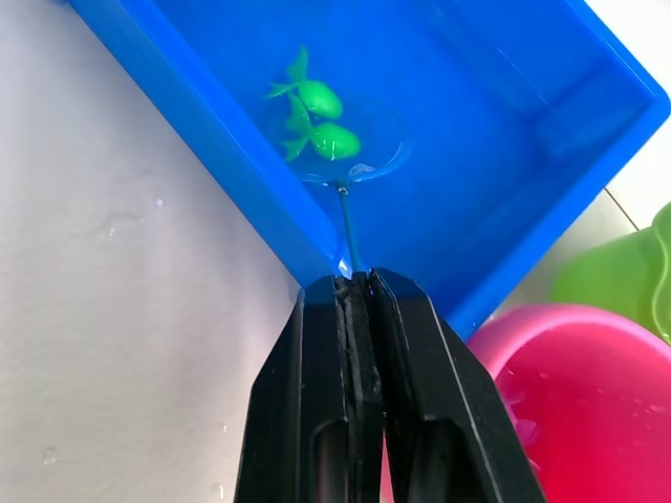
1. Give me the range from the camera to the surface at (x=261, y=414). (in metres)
0.060
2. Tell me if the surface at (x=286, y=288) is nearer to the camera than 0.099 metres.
Nope.
